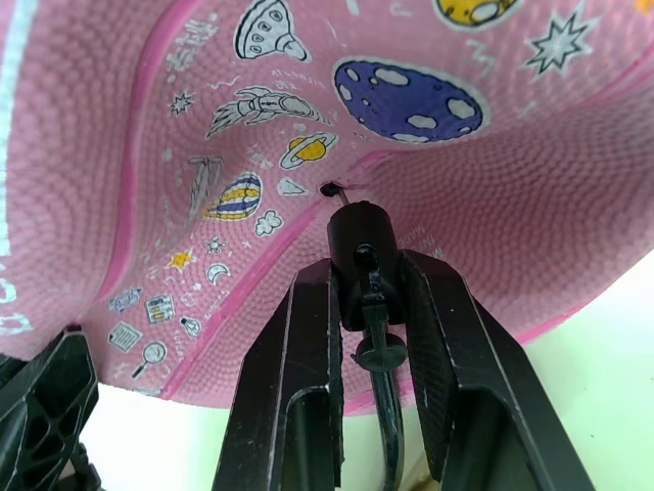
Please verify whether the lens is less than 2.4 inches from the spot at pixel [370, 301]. No.
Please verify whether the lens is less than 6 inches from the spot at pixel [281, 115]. Yes.
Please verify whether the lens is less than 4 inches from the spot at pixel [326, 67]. Yes.
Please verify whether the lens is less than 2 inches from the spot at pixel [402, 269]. No.
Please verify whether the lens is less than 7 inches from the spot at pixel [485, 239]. Yes.
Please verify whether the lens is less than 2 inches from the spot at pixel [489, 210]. No.
